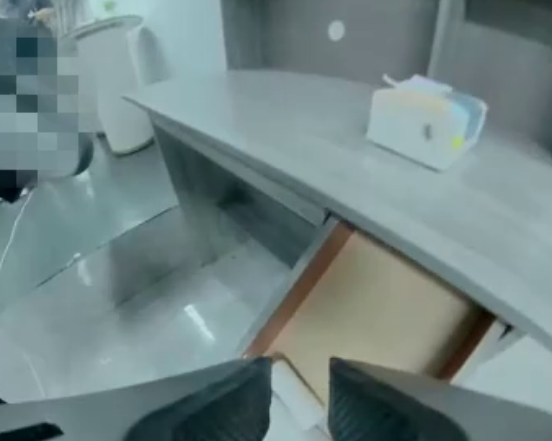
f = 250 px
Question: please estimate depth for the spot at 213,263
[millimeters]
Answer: 980 millimetres

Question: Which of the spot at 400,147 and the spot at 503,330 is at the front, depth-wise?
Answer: the spot at 503,330

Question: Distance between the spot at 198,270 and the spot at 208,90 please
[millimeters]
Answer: 698 millimetres

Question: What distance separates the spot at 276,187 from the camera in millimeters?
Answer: 289 millimetres

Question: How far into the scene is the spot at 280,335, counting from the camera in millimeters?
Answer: 274 millimetres

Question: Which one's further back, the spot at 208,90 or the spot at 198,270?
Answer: the spot at 198,270

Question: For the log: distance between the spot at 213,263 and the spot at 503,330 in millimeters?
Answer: 956 millimetres

